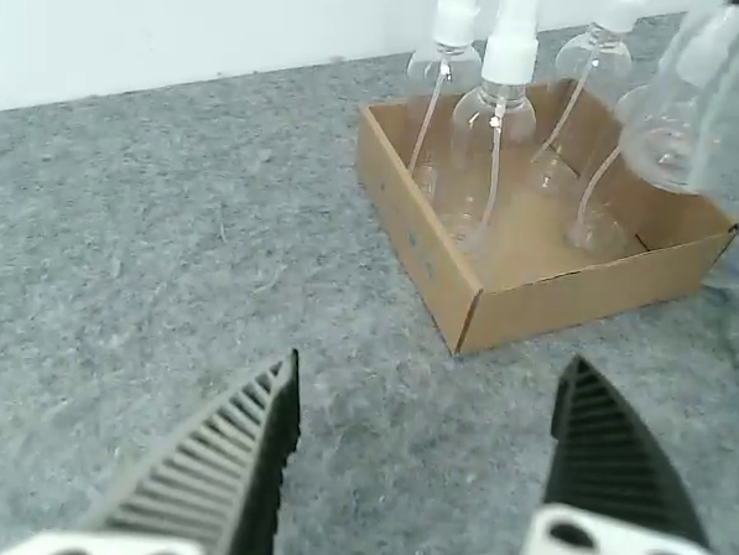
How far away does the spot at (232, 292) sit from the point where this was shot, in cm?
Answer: 27.8 cm.
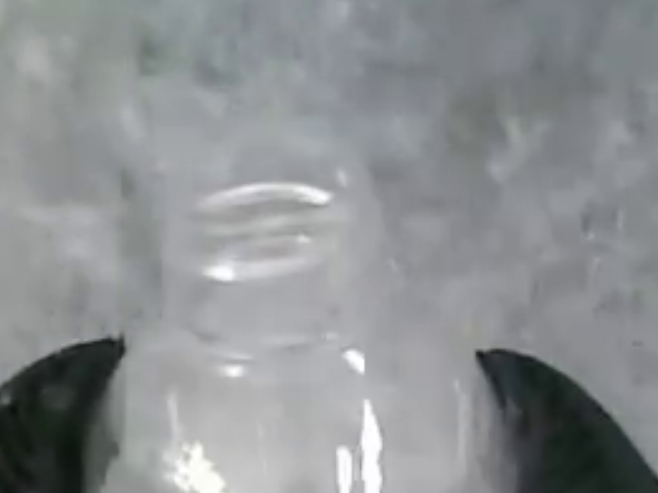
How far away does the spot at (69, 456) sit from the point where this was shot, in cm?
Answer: 11.8 cm.
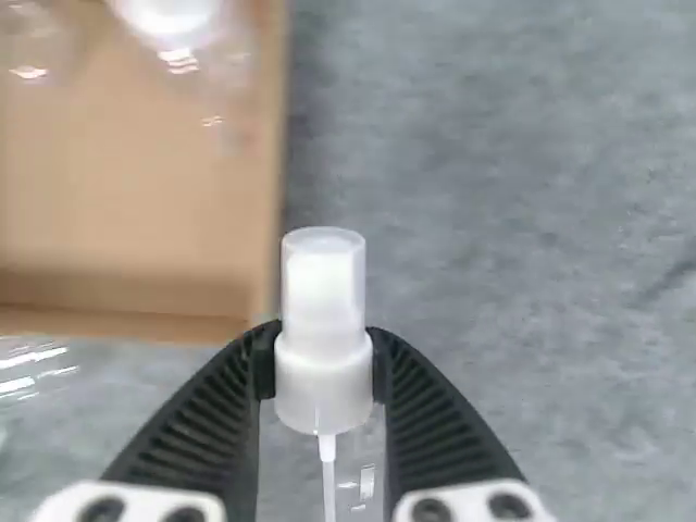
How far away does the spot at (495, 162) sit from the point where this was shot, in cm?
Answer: 26.3 cm.
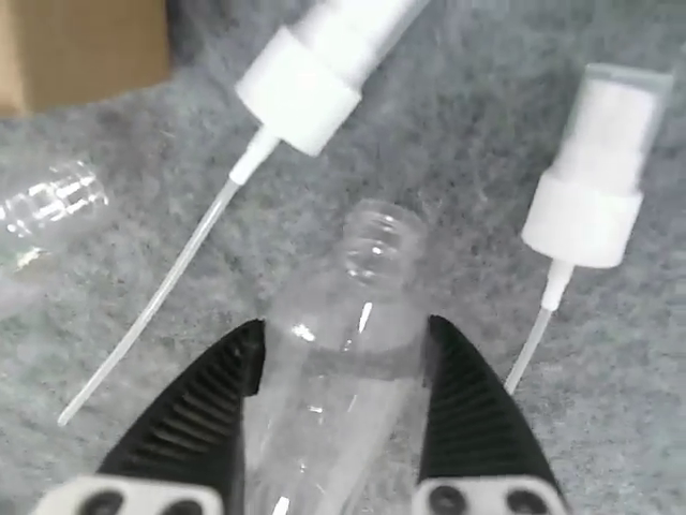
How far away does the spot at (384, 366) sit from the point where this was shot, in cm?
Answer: 13.1 cm.
